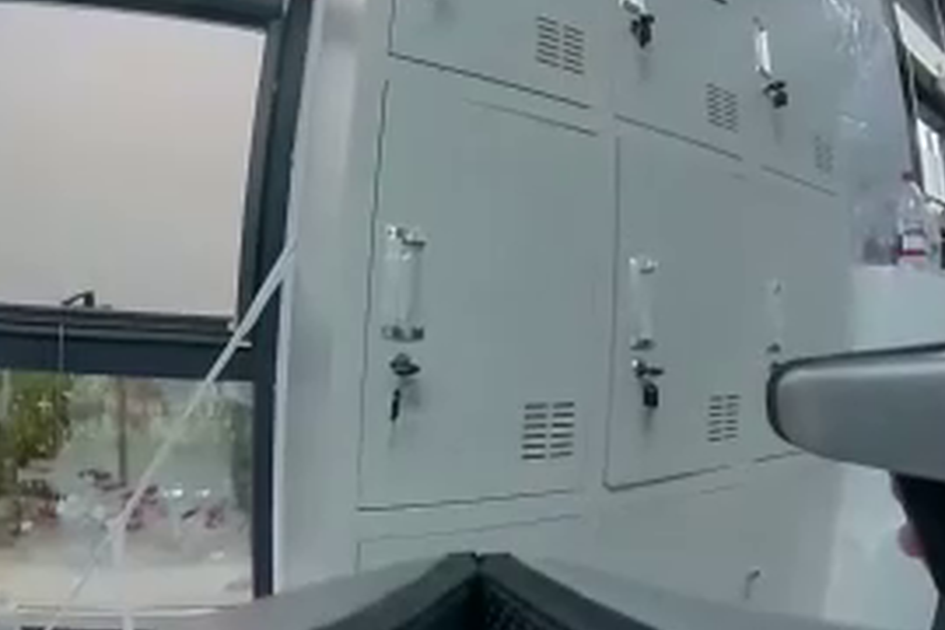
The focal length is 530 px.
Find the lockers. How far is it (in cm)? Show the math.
Position in the image: (498, 215)
Endpoints: (478, 498), (502, 89)
Size in pixels = sqrt((502 - 478)^2 + (498 - 89)^2) = 410 px
Physical size: about 43.7 cm
Depth = focal length * physical size / size in pixels = 530 * 43.7 / 410 = 56.5 cm
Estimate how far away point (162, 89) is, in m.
1.118
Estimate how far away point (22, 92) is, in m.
0.992
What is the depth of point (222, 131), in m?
1.170
